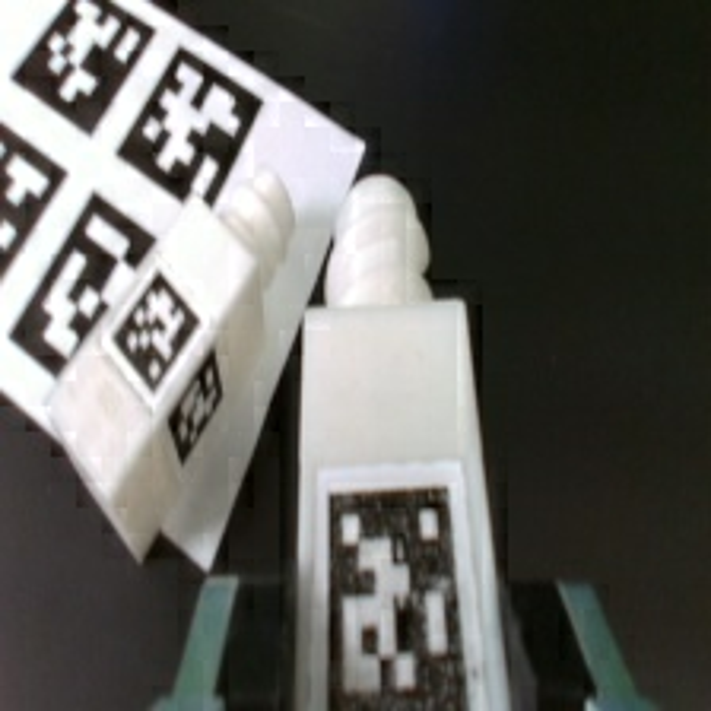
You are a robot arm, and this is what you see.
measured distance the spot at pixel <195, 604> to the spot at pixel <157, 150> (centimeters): 12.1
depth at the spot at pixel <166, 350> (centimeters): 16.0
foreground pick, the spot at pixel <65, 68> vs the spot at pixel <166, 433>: spot at pixel <166, 433>
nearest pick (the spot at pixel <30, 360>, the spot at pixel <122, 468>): spot at pixel <122, 468>
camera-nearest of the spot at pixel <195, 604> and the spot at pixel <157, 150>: spot at pixel <195, 604>
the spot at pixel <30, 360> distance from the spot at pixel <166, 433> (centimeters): 7.0
